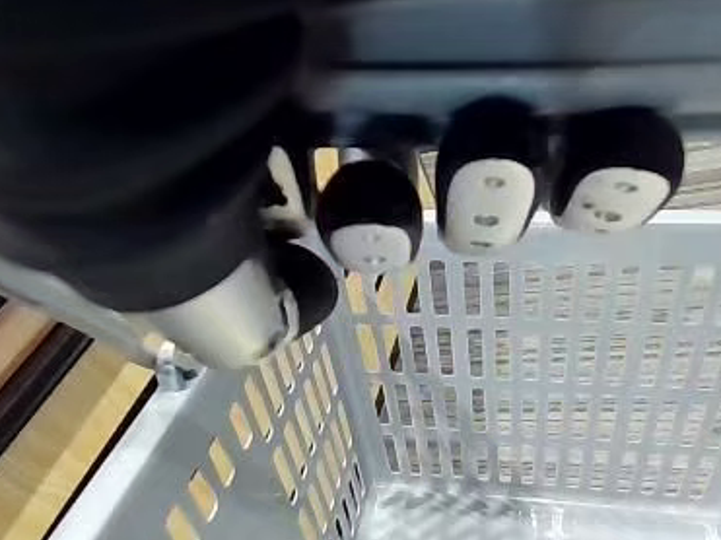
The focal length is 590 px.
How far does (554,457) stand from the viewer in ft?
1.132

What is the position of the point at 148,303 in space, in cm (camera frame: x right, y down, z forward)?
(-2.7, 0.4, 7.5)

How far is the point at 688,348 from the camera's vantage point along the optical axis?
0.947ft

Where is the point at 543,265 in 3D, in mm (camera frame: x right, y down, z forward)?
(88, -2, 279)

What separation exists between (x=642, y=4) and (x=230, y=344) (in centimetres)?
7.2

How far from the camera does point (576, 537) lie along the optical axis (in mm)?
341

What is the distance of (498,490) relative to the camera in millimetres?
369

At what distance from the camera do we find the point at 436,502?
0.374 m

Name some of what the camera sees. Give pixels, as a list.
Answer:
- mesh basket [609,360]

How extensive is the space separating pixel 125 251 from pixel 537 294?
251 millimetres

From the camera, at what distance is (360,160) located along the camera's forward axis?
0.092 metres

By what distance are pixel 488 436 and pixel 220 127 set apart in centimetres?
32.4

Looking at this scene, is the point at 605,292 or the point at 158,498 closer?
the point at 158,498

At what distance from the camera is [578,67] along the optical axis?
0.246 ft

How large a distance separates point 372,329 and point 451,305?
0.049 metres

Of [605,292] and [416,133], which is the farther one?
[605,292]

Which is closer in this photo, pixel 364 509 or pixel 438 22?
pixel 438 22

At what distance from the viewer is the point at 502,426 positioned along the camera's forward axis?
342 mm
